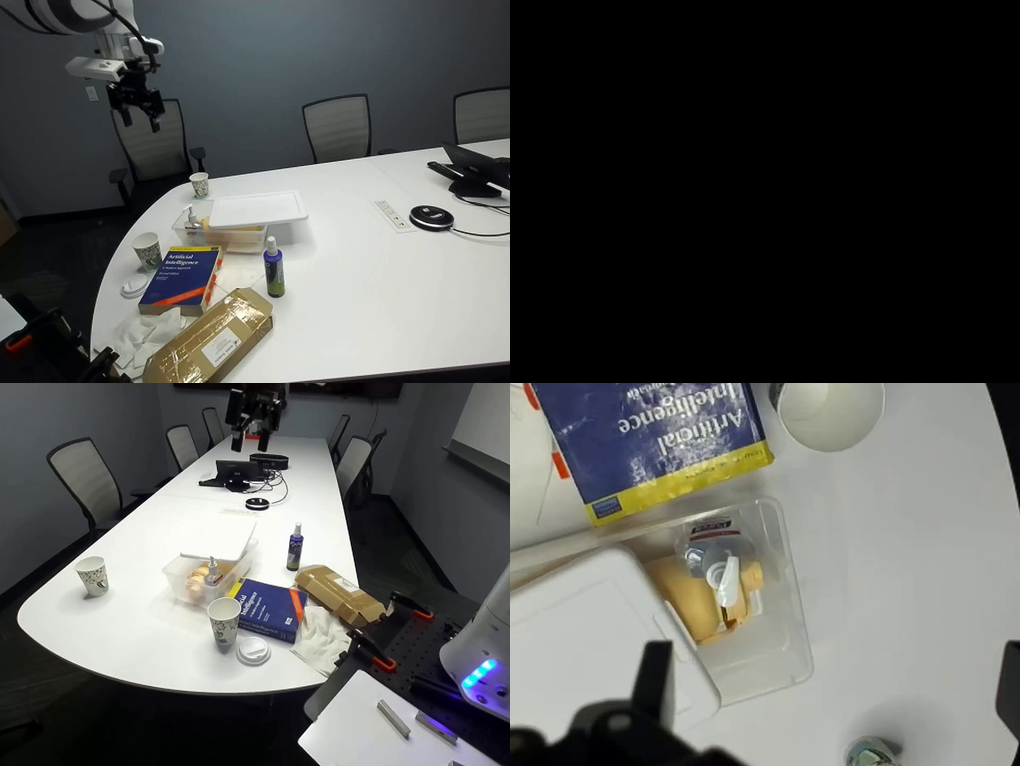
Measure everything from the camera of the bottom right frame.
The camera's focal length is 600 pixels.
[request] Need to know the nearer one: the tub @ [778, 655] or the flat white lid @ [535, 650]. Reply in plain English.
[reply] The flat white lid is closer.
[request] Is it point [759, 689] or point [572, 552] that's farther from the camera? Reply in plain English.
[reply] Point [759, 689] is the more distant one.
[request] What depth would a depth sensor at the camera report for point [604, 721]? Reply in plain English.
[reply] 11.1 cm or so.
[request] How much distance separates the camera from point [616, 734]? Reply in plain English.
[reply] Depth: 10.9 cm.
